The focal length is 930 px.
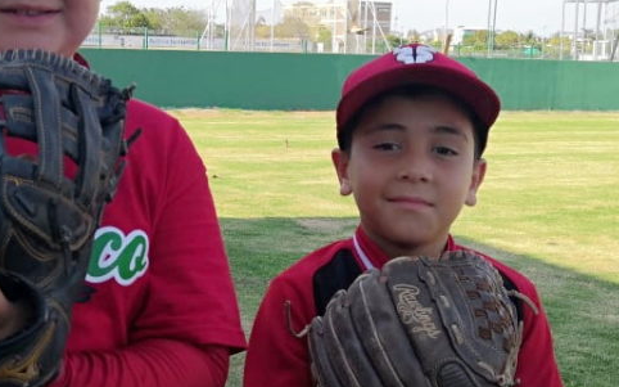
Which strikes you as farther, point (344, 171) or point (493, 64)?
point (493, 64)

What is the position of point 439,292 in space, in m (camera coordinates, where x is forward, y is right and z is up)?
(1.60, 0.22, -0.17)

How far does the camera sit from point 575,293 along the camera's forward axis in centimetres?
714

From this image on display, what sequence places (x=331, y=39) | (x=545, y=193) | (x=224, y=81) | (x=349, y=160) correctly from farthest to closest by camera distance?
1. (x=331, y=39)
2. (x=224, y=81)
3. (x=545, y=193)
4. (x=349, y=160)

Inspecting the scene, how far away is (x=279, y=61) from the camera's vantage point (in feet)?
96.8

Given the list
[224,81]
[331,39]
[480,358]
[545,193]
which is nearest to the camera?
[480,358]

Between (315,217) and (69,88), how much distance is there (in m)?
8.67

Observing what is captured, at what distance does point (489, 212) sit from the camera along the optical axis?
1082 cm

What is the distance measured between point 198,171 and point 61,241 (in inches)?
19.4

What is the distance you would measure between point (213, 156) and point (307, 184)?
352 centimetres

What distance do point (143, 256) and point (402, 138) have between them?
60 centimetres

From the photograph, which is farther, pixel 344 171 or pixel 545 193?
pixel 545 193

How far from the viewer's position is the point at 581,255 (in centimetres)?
864

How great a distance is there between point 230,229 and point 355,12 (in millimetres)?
28760

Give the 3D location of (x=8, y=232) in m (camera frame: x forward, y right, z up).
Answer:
(1.12, -0.37, -0.05)

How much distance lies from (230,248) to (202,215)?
642 centimetres

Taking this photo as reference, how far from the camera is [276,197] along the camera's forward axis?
11.3 metres

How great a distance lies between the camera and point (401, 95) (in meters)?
1.86

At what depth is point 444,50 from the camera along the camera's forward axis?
7.89ft

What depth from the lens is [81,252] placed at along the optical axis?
1.24 m

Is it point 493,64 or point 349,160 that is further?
point 493,64

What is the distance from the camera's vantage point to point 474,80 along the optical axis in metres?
1.88

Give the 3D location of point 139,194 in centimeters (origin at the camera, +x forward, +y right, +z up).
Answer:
(151, -28, 0)
